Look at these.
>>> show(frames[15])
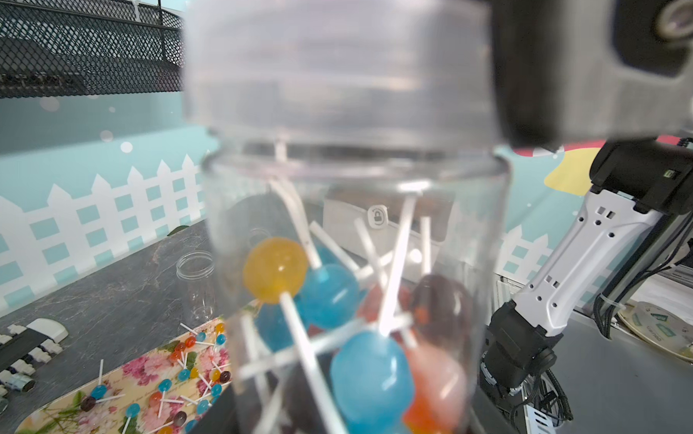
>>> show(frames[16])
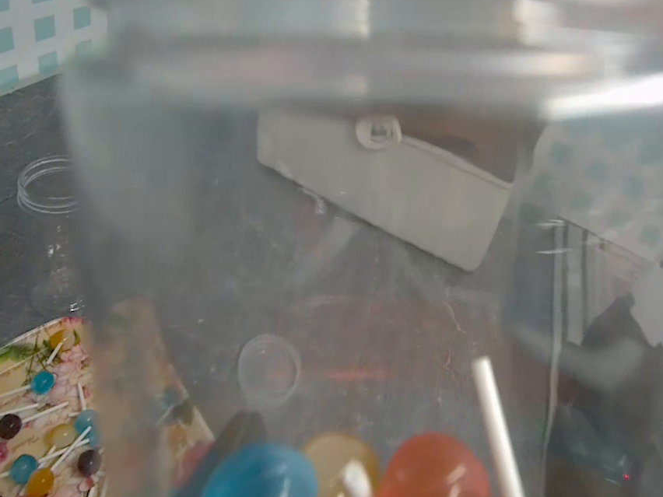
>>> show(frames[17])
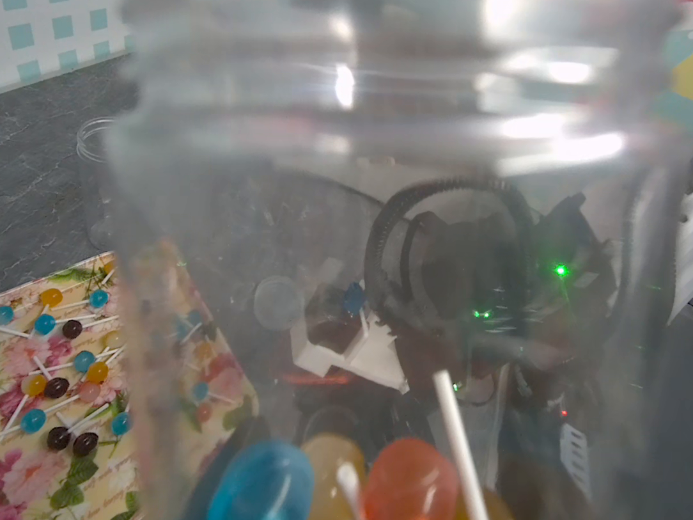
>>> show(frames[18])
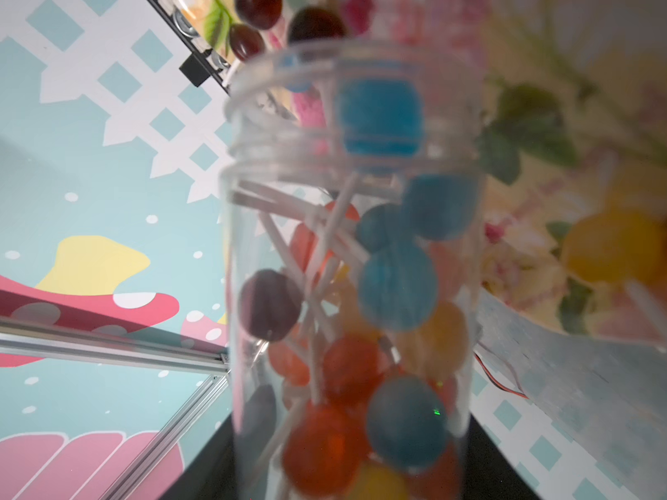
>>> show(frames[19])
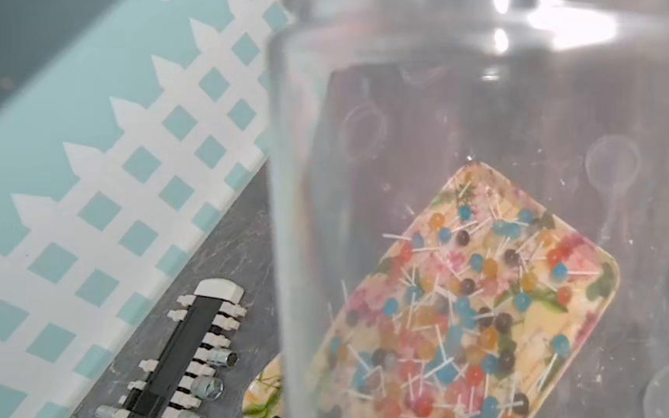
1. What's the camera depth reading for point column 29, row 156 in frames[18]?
Around 330 mm.
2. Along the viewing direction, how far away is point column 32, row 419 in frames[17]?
It's about 339 mm away.
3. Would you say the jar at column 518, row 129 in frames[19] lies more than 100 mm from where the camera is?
no
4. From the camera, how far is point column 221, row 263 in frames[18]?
Around 555 mm.
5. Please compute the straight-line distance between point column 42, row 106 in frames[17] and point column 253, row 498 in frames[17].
That's roughly 660 mm.
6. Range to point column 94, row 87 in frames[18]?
Somewhere near 326 mm.
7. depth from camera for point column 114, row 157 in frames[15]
Looks like 520 mm.
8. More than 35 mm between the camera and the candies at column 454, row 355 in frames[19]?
yes
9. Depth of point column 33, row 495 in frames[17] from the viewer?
I'd estimate 321 mm.
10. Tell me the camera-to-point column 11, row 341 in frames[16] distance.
It's 459 mm away.
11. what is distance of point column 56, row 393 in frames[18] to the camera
The camera is 509 mm from point column 56, row 393 in frames[18].
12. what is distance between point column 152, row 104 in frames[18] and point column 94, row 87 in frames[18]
Straight line: 54 mm.
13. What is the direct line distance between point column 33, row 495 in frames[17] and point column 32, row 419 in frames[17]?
I get 47 mm.
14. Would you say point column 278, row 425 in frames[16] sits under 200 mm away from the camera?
no
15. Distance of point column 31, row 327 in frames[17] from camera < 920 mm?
yes
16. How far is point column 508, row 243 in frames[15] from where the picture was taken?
Looks like 692 mm.
